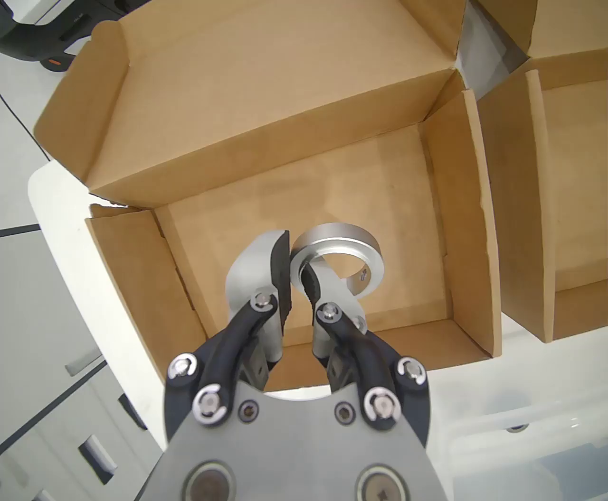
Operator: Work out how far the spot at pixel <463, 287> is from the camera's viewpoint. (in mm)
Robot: Roughly 203 mm from the viewpoint.
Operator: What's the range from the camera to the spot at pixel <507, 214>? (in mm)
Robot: Maybe 184 mm.
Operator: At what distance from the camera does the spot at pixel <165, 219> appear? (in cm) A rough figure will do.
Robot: 26 cm or so.
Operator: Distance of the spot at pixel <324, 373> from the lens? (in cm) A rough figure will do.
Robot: That's 22 cm.
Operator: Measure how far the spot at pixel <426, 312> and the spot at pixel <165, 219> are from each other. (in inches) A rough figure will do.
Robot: About 12 in.
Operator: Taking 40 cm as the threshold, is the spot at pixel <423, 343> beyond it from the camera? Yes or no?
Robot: No.
